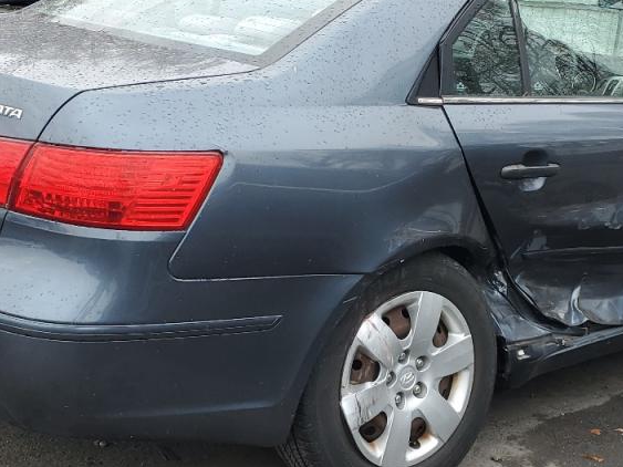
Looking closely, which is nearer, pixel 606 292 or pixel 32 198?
pixel 32 198

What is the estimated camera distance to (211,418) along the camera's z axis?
2.95 metres

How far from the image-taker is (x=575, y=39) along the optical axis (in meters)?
3.76

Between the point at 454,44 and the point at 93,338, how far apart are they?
1316 mm

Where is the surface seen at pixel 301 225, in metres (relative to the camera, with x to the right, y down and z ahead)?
(-0.02, -0.02, 2.92)

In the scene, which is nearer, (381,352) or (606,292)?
(381,352)

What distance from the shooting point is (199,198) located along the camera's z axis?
278cm

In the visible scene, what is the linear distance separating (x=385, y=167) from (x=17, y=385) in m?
1.05

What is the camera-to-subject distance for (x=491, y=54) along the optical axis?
3470 millimetres

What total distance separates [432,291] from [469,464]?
2.44 ft

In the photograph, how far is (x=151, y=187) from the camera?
2746mm

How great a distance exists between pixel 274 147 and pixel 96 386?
696 mm

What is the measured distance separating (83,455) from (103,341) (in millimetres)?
951

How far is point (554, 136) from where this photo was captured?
11.5ft

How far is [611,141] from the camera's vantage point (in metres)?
3.66

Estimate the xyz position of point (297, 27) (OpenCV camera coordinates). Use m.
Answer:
(-0.04, -0.55, 3.24)

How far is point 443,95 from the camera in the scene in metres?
3.28

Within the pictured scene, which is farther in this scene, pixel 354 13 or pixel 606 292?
pixel 606 292

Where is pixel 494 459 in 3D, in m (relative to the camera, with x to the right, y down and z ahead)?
(0.58, 0.71, 3.76)

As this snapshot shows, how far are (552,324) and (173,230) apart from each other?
146 cm

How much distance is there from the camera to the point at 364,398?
319 cm
